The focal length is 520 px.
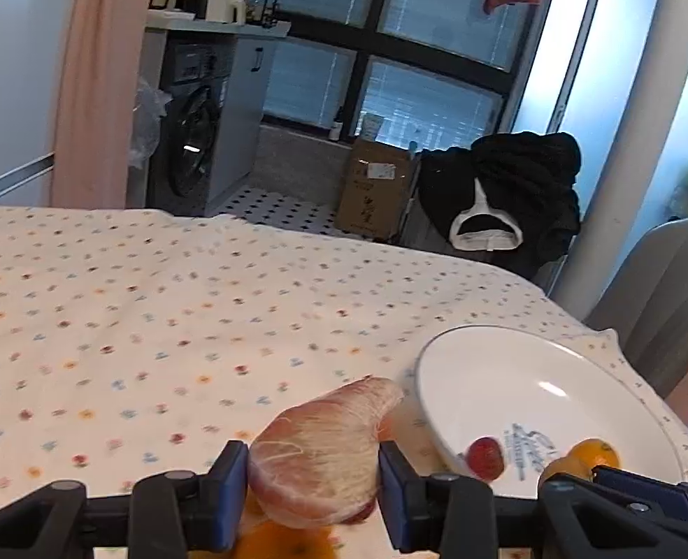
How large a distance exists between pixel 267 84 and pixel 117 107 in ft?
5.29

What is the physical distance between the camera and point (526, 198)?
120.8 centimetres

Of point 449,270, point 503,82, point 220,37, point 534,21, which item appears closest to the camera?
point 449,270

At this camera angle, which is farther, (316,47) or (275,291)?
(316,47)

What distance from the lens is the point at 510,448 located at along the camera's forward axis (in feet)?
1.05

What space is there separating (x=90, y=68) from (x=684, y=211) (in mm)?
1529

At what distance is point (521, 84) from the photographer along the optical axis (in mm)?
2447

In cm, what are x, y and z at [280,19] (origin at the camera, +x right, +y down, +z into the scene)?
(-32.5, -144.0, 259.6)

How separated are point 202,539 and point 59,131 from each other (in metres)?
1.19

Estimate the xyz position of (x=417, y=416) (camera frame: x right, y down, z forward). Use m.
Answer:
(0.048, 0.087, 0.324)

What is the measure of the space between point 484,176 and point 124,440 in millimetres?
1148

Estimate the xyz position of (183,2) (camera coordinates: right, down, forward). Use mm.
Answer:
(-622, -1135, 1818)

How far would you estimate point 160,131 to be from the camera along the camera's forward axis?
4.779 ft

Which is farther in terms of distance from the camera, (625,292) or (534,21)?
(534,21)

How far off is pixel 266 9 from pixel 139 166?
4.830ft

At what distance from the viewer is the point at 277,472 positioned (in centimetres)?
12.8

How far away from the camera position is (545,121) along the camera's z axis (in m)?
1.99

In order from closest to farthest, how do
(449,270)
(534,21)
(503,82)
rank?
(449,270)
(534,21)
(503,82)

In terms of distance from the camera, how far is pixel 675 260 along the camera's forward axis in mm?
1087

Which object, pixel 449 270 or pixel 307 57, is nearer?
pixel 449 270

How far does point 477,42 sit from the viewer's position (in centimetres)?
252.3

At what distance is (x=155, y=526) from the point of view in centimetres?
7.5

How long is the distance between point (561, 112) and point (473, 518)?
2.04m
